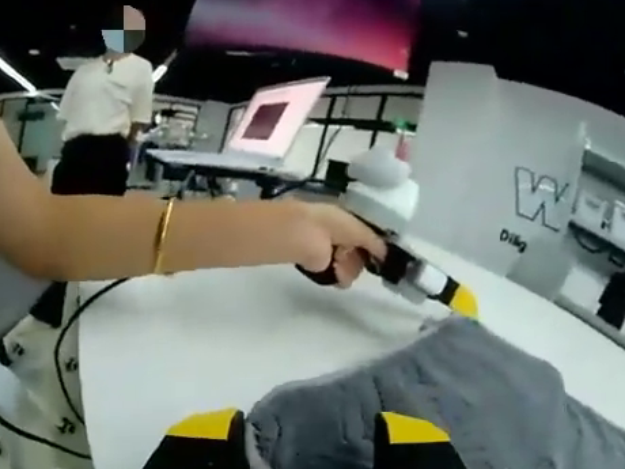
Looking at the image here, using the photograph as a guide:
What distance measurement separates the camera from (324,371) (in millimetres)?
197

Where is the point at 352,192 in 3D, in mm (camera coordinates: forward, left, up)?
(298, -42, 45)

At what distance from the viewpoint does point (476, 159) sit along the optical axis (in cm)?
250.7

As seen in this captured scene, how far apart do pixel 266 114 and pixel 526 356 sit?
77.1cm

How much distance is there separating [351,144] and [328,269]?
4188mm

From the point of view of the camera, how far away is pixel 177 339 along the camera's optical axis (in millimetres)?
188

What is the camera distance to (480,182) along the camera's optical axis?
2.469 meters

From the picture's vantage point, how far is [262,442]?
0.100 m

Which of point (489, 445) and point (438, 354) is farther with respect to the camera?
point (438, 354)

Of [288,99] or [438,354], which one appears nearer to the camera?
[438,354]

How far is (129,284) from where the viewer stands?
0.246 meters

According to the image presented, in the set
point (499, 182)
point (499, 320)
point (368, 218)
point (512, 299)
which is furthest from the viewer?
point (499, 182)

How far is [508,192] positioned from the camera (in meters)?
2.247

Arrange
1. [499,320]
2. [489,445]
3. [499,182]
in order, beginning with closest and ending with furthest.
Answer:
[489,445]
[499,320]
[499,182]

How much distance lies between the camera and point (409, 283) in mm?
290

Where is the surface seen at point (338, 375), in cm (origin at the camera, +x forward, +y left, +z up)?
(15.4, -1.7, -8.3)

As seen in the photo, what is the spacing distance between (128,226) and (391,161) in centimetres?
25.6

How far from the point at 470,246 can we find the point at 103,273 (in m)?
2.907

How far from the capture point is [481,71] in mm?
2388

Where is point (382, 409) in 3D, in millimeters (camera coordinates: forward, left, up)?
(138, -42, -99)

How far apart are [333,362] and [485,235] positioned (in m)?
2.763

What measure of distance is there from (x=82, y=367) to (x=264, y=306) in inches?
7.19
